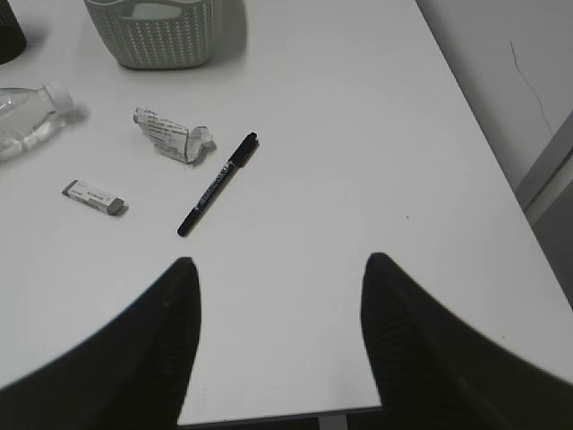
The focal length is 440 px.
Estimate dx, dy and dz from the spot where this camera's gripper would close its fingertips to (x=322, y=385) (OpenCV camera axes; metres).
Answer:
(0.026, 0.109, 0.196)

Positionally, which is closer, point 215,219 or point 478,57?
point 215,219

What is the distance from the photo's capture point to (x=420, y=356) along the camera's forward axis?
3.12 inches

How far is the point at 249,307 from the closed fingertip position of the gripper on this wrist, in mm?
240

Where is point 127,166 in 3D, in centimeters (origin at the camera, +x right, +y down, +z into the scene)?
(-16.0, -3.2, 43.9)

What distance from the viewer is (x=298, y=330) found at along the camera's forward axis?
34.1 cm

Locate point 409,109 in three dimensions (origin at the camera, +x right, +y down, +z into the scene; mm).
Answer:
(138, -101, 500)

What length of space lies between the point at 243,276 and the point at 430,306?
0.288 m

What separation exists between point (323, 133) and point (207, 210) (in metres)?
0.155

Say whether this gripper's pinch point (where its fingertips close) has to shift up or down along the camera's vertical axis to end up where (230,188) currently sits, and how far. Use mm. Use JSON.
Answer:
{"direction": "up", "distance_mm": 35}

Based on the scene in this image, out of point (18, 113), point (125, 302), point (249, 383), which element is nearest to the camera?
point (249, 383)

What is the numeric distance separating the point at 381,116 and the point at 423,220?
0.470ft

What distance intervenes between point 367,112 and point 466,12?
0.215m

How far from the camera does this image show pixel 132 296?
35.5cm

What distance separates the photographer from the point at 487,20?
53.5cm

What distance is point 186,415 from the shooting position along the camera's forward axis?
303 mm

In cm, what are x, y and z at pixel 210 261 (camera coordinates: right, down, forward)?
(-6.6, 5.3, 37.6)

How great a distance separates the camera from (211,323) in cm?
34.2

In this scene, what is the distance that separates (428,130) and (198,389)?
345 millimetres

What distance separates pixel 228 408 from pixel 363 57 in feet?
1.416

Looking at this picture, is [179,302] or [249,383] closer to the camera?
[179,302]

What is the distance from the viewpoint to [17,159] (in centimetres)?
44.0

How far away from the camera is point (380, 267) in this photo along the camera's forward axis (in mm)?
109

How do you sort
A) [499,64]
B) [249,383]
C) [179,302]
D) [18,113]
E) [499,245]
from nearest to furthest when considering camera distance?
[179,302], [249,383], [499,245], [18,113], [499,64]

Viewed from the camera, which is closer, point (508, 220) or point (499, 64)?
point (508, 220)

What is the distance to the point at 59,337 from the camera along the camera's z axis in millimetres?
334

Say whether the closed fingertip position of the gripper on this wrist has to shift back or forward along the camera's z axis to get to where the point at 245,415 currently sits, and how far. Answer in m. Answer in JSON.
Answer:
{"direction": "forward", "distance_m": 0.184}
